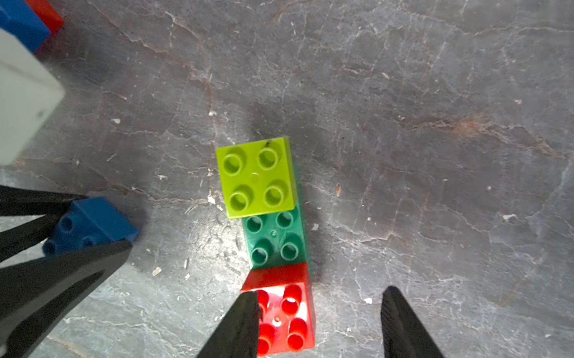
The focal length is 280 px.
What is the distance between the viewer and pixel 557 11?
135 millimetres

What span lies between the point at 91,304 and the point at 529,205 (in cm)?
27.2

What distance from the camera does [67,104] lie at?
0.18 m

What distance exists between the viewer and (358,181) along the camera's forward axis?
16.3cm

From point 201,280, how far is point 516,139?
7.99 inches

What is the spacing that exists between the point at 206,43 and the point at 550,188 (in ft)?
0.71

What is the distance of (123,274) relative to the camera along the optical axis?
0.19 meters

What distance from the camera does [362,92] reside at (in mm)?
156

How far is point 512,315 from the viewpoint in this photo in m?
0.16

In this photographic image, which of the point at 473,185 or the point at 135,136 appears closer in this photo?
the point at 473,185

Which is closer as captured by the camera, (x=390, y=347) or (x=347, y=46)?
(x=390, y=347)

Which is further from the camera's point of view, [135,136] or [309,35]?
[135,136]

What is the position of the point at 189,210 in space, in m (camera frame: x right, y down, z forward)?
(-0.058, 0.017, 0.179)

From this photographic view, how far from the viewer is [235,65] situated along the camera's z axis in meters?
0.16

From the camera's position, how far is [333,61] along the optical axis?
15.5 centimetres

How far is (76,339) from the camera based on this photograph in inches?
7.90

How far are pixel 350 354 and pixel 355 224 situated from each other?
0.08 m

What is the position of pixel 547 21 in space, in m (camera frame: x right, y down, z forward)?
(0.146, -0.082, 0.136)

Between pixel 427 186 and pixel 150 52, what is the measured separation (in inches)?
7.03

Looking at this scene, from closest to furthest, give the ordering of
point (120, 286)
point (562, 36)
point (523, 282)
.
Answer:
point (562, 36), point (523, 282), point (120, 286)

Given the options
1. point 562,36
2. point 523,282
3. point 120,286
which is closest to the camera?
point 562,36

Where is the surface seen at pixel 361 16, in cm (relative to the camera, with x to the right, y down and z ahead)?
(4.2, -8.7, 15.0)

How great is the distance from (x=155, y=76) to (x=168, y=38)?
0.073 ft
